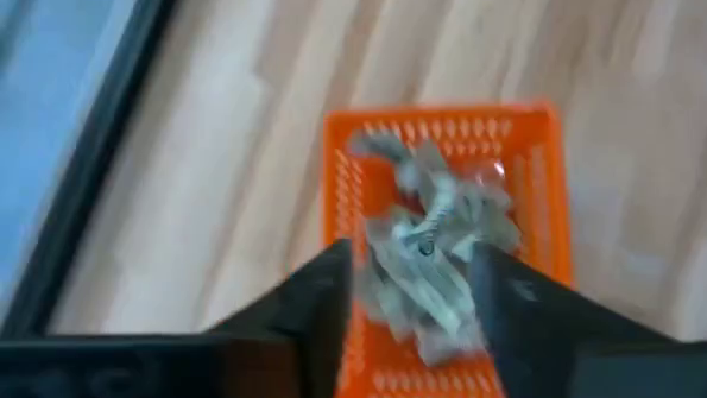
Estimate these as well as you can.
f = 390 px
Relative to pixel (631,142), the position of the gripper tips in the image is lower.
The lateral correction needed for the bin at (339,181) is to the left.
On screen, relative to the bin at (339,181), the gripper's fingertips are lower.
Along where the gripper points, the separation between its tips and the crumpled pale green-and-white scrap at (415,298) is 7 centimetres.
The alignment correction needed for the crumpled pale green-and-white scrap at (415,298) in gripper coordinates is 1 centimetre to the right and 6 centimetres down.
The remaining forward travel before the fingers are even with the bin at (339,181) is 9 centimetres.
